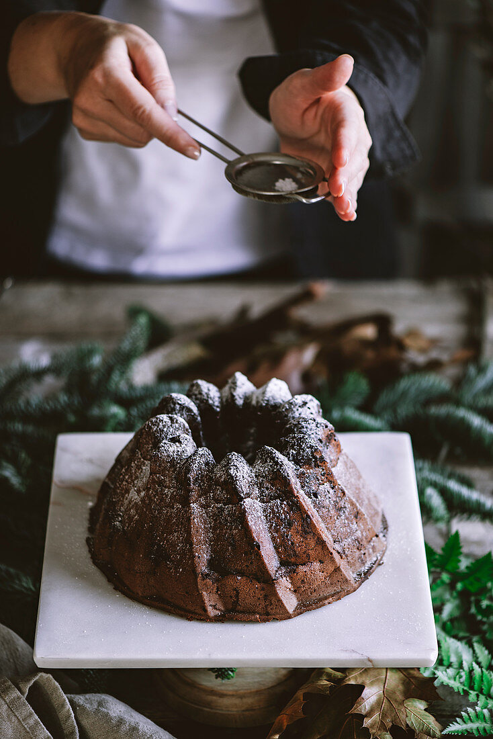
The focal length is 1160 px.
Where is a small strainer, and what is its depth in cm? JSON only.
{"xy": [269, 174], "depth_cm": 94.0}
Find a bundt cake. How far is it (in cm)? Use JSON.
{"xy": [236, 508], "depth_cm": 89.9}
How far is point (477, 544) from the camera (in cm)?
111.7
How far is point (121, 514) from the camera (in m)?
0.951
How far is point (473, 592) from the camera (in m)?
1.039
